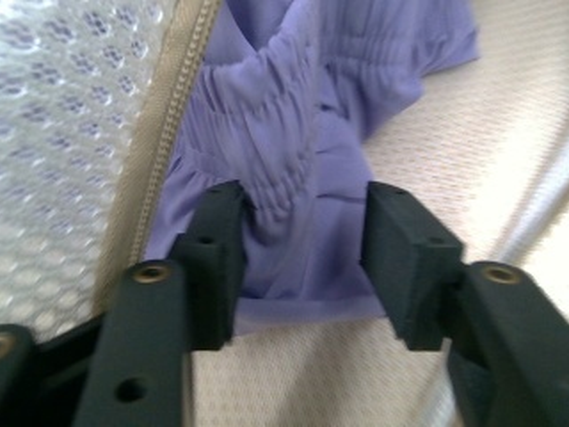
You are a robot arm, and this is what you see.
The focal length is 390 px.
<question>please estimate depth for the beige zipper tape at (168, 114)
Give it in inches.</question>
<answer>3.1 inches from the camera.</answer>
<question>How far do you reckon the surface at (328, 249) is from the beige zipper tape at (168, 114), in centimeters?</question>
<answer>Best guess: 6.7 centimeters.</answer>
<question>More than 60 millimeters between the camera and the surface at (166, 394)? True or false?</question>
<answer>False.</answer>
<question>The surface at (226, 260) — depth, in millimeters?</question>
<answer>81 millimeters.</answer>
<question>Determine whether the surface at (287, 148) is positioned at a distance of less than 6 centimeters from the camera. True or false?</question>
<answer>False.</answer>
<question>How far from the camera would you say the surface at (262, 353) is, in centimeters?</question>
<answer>About 13.0 centimeters.</answer>
